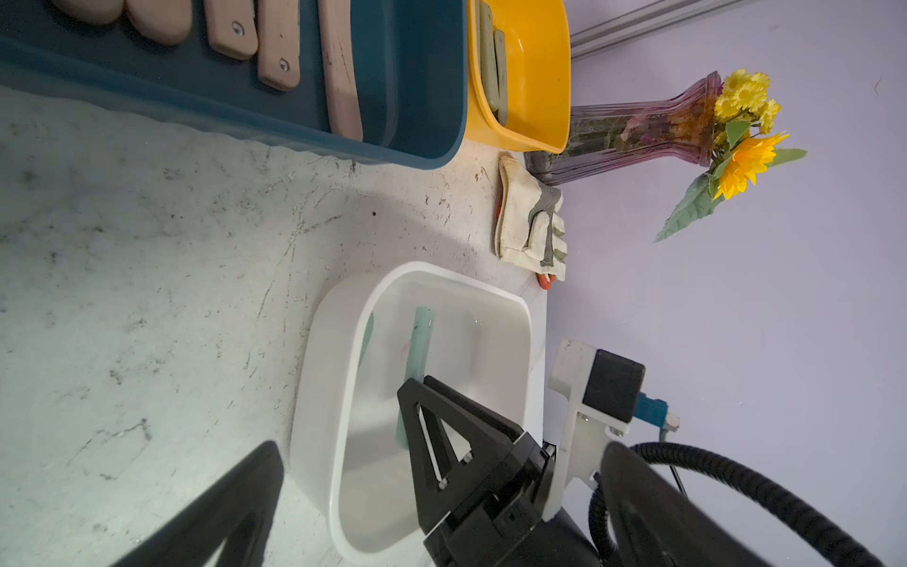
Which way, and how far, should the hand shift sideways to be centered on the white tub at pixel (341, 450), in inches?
left 2.1
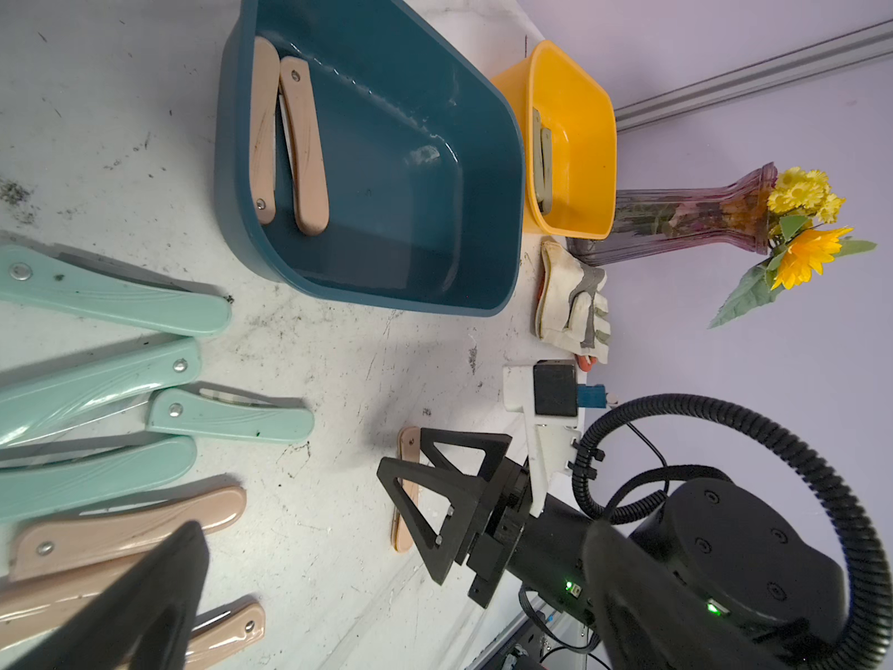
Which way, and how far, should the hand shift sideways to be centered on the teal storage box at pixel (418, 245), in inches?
right 0.6
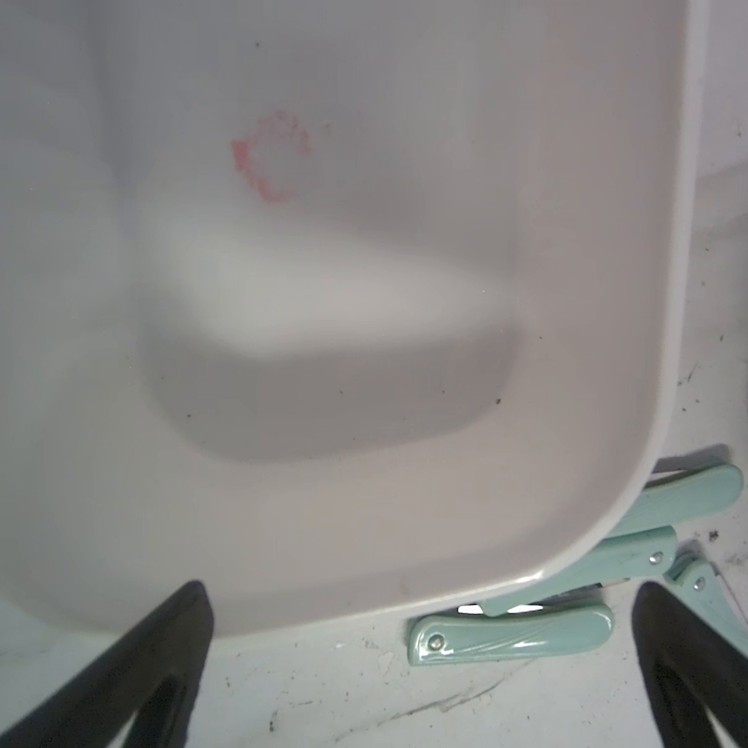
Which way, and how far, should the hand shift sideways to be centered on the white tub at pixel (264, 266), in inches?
left 2.2
